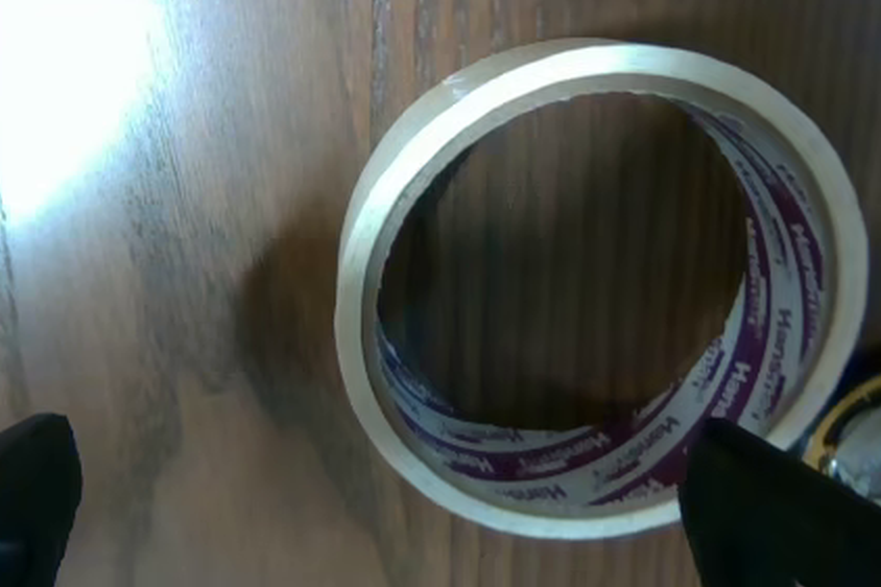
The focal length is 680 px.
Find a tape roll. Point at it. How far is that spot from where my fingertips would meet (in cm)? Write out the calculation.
Where the fingertips would meet: pixel (367, 454), depth ~ 9.5 cm
Tape roll: pixel (581, 483), depth ~ 13.2 cm
Ahead = object depth - fingertip depth = 13.2 - 9.5 = 3.7 cm
Right of the fingertips ~ 4.1 cm
Down from the fingertips ~ 1.9 cm
Straight-line distance = sqrt(ahead**2 + right**2 + down**2) = sqrt(3.7**2 + 4.1**2 + 1.9**2) = 5.8 cm
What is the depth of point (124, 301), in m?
0.137
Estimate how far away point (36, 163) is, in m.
0.128
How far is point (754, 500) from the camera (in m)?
0.078
